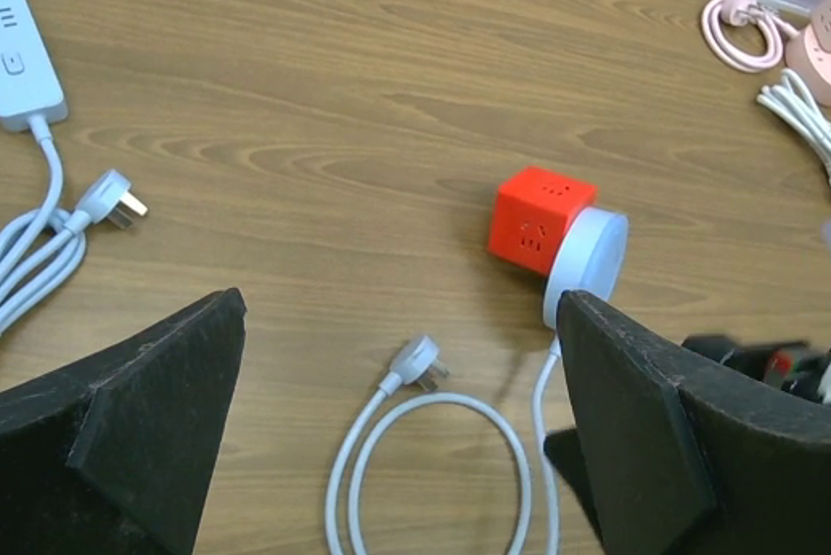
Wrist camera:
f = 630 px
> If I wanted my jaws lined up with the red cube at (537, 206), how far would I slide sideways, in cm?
Something like 8.7 cm to the right.
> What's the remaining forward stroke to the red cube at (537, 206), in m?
About 0.217 m, forward only.
